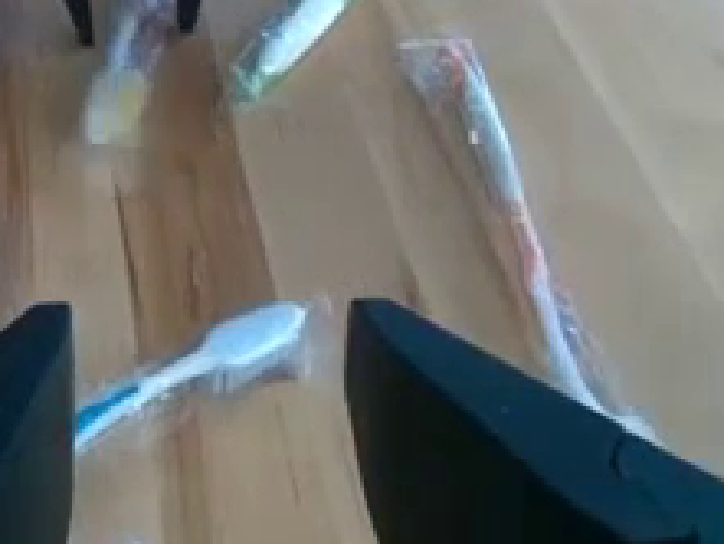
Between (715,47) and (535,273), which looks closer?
(535,273)

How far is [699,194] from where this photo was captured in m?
0.379

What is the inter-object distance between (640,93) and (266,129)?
138 mm

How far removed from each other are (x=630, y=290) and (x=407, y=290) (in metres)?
0.068

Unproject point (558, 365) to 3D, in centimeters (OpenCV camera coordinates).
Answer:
(5.3, 2.5, 32.1)

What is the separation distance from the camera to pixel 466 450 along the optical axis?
0.082m

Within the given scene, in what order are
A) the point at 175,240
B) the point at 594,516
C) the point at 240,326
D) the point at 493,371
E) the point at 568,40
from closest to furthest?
the point at 594,516 < the point at 493,371 < the point at 240,326 < the point at 175,240 < the point at 568,40

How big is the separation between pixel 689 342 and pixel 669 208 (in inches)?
2.09

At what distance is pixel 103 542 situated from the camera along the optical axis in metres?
0.265

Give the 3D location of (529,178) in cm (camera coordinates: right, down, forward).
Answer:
(5.3, -3.2, 36.9)

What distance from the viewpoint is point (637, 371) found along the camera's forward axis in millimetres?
329

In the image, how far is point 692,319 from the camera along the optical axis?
34.5 cm

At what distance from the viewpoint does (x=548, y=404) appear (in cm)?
8.6

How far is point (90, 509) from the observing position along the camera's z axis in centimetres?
26.9

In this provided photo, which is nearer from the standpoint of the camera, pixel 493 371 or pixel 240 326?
pixel 493 371

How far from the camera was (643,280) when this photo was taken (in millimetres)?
351

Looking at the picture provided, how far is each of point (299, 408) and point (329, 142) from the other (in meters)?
0.103

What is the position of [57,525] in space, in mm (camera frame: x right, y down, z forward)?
(-26, 22, 90)

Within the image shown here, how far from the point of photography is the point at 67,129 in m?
0.346

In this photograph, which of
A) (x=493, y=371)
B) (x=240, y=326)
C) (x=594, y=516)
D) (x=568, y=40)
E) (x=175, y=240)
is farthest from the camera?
(x=568, y=40)

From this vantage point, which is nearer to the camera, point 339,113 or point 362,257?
point 362,257

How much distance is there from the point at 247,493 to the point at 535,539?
8.51 inches

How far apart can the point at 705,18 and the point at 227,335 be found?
255 mm
